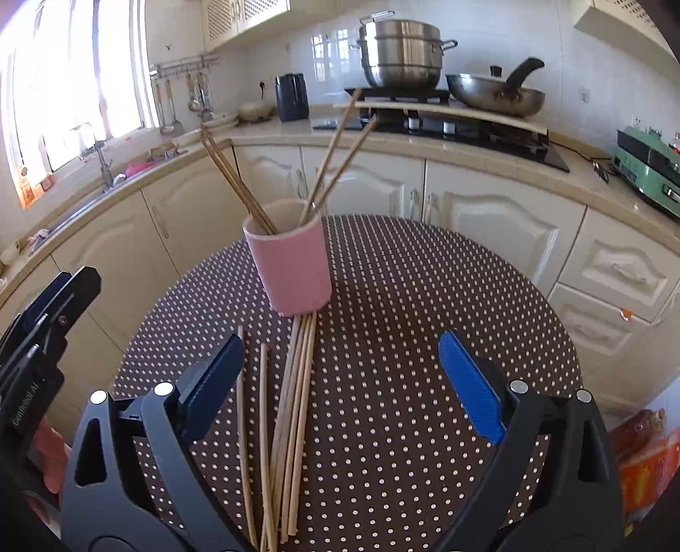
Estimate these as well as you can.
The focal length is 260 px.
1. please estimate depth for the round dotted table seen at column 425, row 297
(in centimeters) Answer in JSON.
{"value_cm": 30.4}
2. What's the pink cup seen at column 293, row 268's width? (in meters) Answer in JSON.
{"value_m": 0.078}
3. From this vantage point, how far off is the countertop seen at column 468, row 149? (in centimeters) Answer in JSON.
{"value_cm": 51.3}
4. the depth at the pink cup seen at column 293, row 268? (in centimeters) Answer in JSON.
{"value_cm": 25.8}
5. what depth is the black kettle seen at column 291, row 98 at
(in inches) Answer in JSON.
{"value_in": 38.7}
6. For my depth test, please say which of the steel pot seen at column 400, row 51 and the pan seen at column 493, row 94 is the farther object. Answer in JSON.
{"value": "steel pot"}
